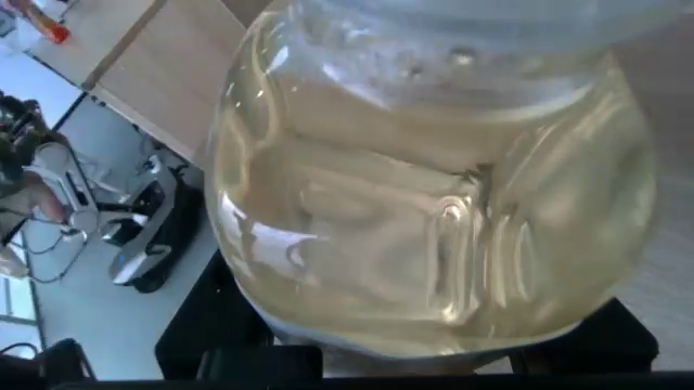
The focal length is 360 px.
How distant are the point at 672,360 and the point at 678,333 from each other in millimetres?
23

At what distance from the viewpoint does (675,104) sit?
0.367 metres

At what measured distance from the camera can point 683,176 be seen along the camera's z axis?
33.4 centimetres

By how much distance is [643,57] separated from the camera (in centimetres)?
40.6

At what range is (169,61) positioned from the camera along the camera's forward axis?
2.495 ft

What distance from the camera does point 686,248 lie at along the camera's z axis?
1.010 feet

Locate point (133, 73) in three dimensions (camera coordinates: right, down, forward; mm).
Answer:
(-440, -250, 726)

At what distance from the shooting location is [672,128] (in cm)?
35.7

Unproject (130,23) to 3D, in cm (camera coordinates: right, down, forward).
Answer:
(-43.2, -34.2, 70.0)

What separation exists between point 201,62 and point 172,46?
0.066 meters

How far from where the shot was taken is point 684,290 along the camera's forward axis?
0.296 m

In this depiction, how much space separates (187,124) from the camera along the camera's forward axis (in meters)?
0.833

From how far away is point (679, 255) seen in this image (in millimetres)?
308

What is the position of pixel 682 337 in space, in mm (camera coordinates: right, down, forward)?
(276, 119, 283)
